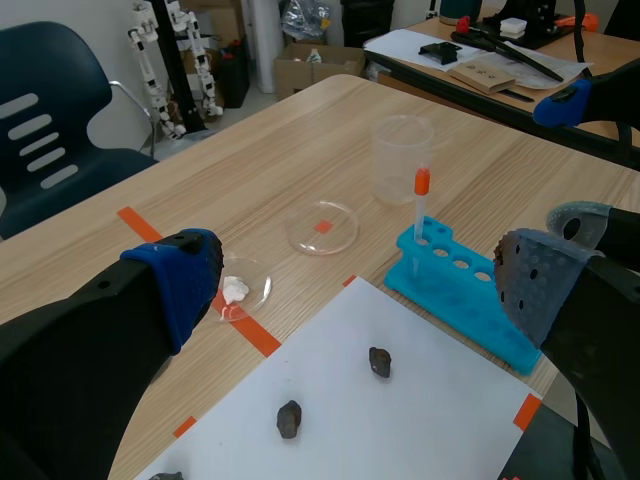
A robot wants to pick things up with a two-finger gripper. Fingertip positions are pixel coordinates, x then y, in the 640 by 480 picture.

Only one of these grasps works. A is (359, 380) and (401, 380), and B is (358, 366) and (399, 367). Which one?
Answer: B

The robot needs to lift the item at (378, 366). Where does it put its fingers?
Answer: [[357, 364], [401, 366]]

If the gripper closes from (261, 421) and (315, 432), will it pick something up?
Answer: Yes

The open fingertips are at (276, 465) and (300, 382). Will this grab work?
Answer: Yes

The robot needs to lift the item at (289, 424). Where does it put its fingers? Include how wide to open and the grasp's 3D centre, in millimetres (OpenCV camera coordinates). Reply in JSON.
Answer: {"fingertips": [[267, 420], [312, 422]], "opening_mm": 38, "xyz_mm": [-28, 148, 331]}

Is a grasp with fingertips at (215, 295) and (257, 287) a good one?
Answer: Yes

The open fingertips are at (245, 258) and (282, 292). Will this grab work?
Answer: No

